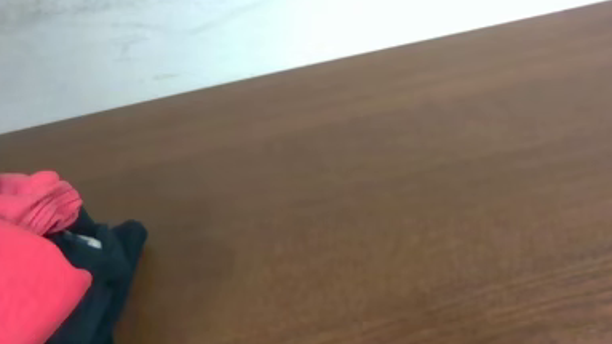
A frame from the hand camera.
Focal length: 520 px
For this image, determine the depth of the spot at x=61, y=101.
Around 588 mm.
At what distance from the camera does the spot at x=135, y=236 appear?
Around 365 mm.
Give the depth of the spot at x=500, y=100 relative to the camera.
Around 496 mm.
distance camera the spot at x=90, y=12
Around 545 mm.
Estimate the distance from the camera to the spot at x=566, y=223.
Around 350 mm.
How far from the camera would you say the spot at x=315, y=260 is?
Around 350 mm.
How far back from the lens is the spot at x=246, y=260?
Around 358 mm.
